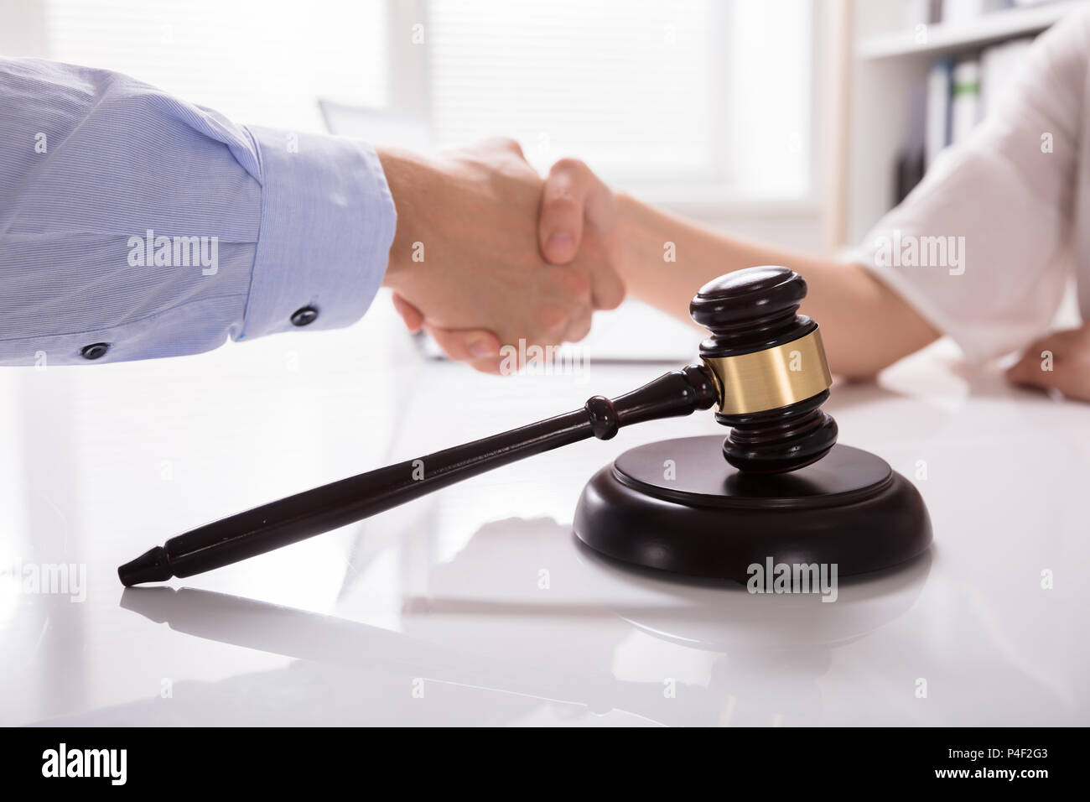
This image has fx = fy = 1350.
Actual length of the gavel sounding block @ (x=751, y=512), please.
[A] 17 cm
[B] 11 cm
[B] 11 cm
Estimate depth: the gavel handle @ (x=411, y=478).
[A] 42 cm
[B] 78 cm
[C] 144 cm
[A] 42 cm
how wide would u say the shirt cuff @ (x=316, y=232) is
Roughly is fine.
6 cm
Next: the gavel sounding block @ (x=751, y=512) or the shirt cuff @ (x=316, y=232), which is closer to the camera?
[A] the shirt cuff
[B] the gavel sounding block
[B] the gavel sounding block
